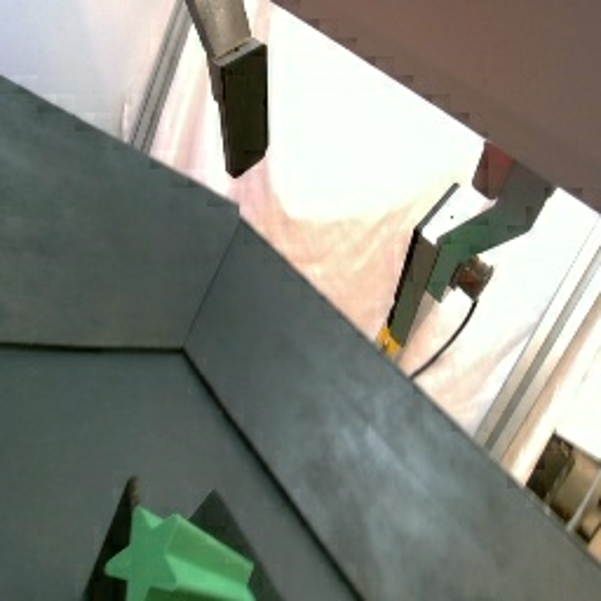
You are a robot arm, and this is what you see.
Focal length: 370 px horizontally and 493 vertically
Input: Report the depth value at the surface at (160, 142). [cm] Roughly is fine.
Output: 95 cm
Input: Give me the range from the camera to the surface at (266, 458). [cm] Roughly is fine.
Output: 45 cm
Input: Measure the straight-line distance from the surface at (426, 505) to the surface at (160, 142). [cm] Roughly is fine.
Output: 88 cm
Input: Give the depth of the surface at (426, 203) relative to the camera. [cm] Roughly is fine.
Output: 59 cm
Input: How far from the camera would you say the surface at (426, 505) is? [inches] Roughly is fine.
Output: 16 in
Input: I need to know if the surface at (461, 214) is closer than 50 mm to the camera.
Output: No
